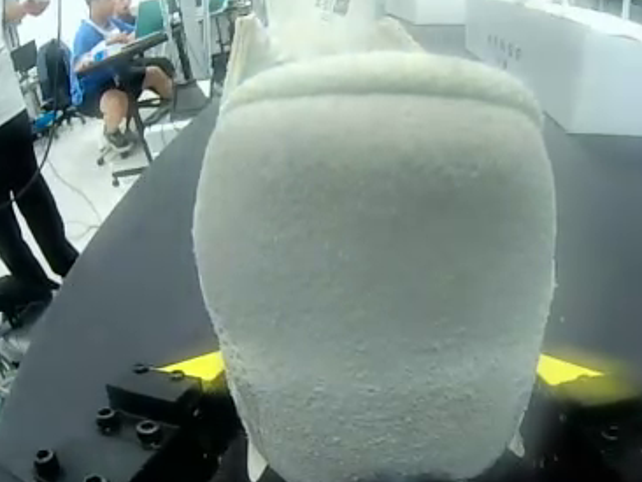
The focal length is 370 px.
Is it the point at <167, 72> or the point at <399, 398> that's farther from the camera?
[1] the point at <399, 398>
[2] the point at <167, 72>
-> [2]
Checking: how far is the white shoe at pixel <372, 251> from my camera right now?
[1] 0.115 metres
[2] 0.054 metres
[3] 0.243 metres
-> [2]
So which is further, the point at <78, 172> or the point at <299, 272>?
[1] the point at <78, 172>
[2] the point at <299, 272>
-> [1]
